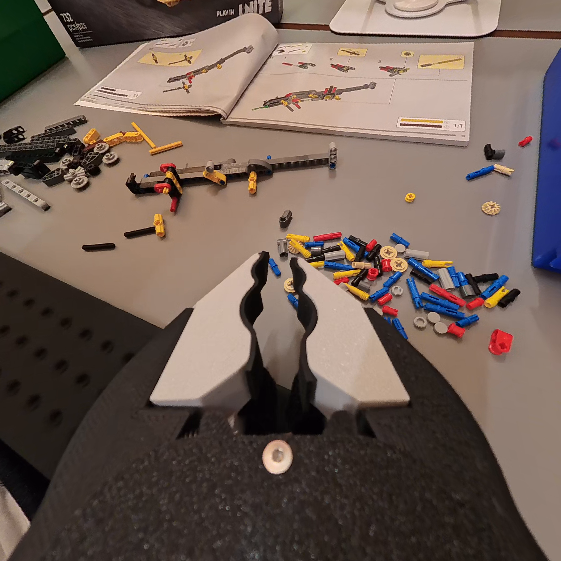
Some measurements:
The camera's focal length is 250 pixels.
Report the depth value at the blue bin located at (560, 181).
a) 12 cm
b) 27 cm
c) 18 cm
c) 18 cm
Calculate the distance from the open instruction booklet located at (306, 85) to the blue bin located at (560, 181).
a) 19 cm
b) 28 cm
b) 28 cm
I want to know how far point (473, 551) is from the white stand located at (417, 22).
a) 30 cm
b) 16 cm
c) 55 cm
c) 55 cm
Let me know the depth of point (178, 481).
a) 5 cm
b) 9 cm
a) 5 cm
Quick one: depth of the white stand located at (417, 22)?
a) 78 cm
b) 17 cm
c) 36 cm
c) 36 cm
